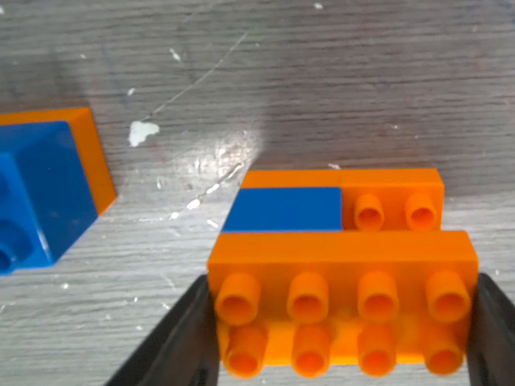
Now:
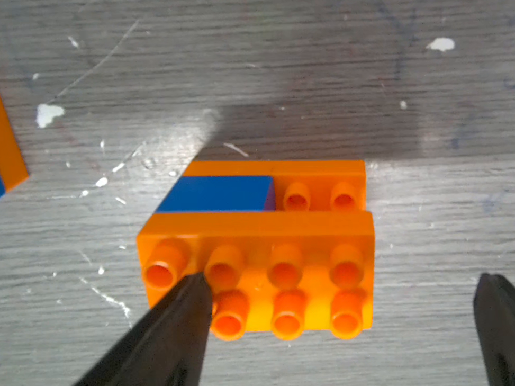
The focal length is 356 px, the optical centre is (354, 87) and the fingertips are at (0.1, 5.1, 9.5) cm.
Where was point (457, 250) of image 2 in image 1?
out of view
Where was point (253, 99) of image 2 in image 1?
[365, 117]
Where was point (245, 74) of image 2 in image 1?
[359, 90]
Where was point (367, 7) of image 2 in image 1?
[499, 17]
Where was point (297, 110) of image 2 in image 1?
[411, 129]
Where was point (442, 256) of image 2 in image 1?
out of view
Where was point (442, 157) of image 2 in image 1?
out of view
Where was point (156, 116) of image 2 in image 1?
[258, 135]
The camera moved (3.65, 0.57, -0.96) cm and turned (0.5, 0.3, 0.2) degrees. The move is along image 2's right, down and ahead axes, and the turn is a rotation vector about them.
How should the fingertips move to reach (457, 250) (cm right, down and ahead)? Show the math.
Same point in image 1: out of view, so can't triangulate
Estimated depth ≈ 13.7 cm
Right of the camera ≈ 4.0 cm
Down from the camera ≈ 5.8 cm
From the fingertips = (right, down, depth) - fingertips = (4.0, 5.8, 13.7) - (0.1, 5.1, 9.5) = (3.9, 0.7, 4.2) cm
Between the fingers? no
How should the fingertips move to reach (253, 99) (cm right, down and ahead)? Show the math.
Same point in image 1: (365, 117)
Lens distortion: small
With the camera's turn undone = (365, 117) rotated by (-0.5, -0.3, -0.2) degrees = (363, 120)
Shift in x = 363 - 253 = 110 px
Pixels from centre = 363 - 354 = 9 px
Depth = (focal length * move right - pixels from centre * move ahead) / shift = (356 * 3.65 - 9 * (-0.96)) / 110 = (1299.4 - (-8.64)) / 110 = 1308.04 / 110 = 11.9 cm
Right of the camera = (x - centre x) * depth / focal length = (253 - 354) * 11.9 / 356 = -3.4 cm
Down from the camera = (y - centre y) * depth / focal length = (99 - 87) * 11.9 / 356 = 0.4 cm
From the fingertips = (right, down, depth) - fingertips = (-3.4, 0.4, 11.9) - (0.1, 5.1, 9.5) = (-3.5, -4.7, 2.4) cm
Between the fingers? no
